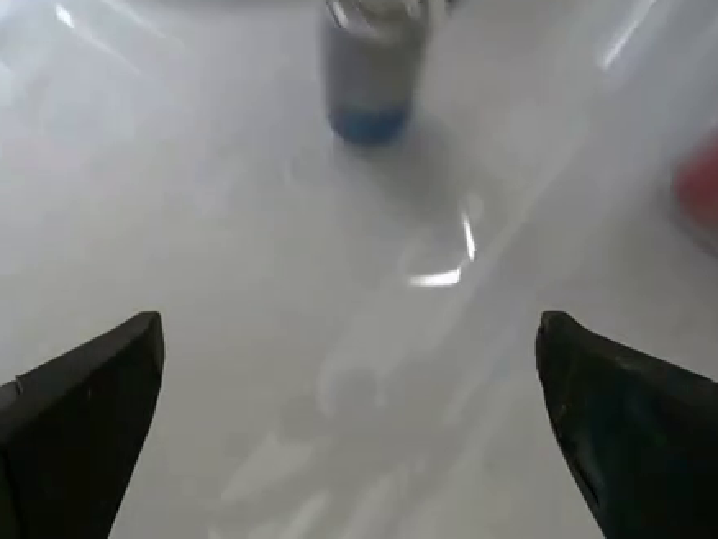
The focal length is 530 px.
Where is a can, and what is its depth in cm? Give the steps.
Location: (377, 13)
Edges: (323, 49), (423, 49)
Size in pixels = 423 - 323 = 100 px
True size ≈ 5.9 cm
Distance = focal length · true size / size in pixels = 530 · 5.9 / 100 = 31.3 cm
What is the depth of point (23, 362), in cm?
37.2
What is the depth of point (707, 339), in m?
0.34
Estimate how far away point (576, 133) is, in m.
0.38
